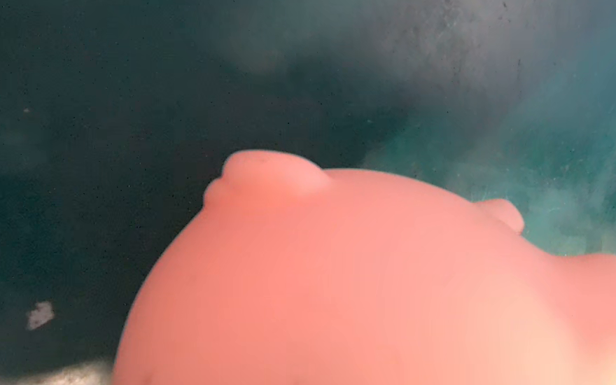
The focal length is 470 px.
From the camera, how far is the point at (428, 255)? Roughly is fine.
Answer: 3in
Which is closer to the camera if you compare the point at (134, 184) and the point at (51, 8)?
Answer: the point at (51, 8)
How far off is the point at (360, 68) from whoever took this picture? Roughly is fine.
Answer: 6in
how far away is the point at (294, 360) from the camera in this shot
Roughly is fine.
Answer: 3in
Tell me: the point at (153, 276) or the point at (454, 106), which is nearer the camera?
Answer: the point at (153, 276)
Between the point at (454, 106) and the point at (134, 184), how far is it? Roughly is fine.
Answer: 5in
